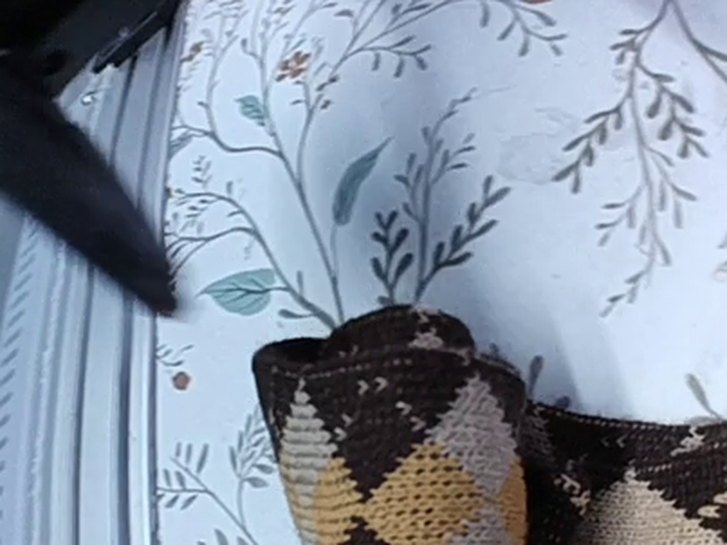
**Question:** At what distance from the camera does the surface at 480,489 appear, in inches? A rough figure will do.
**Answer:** 3 in.

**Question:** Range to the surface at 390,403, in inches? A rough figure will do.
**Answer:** 3 in.

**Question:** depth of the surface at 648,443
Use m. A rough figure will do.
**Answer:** 0.09 m.

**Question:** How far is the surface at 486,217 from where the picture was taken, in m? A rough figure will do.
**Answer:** 0.14 m.

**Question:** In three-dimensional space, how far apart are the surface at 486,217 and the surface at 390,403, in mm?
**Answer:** 73 mm.

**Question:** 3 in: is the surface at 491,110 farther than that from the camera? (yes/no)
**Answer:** Yes.

